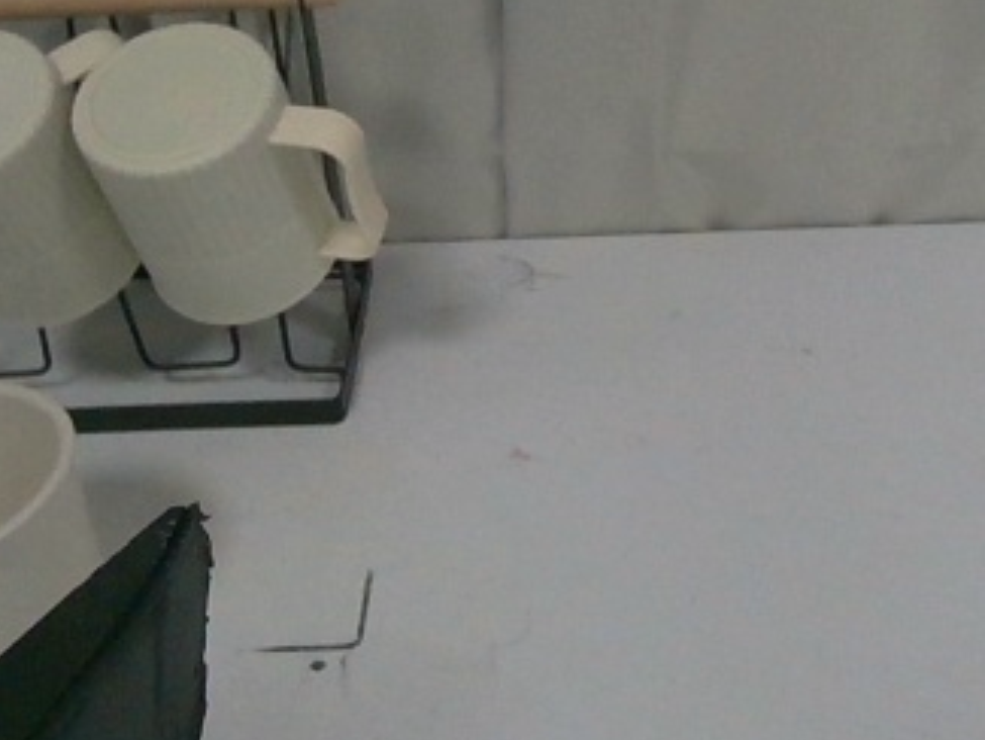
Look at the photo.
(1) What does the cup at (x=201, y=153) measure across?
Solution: 85 millimeters wide.
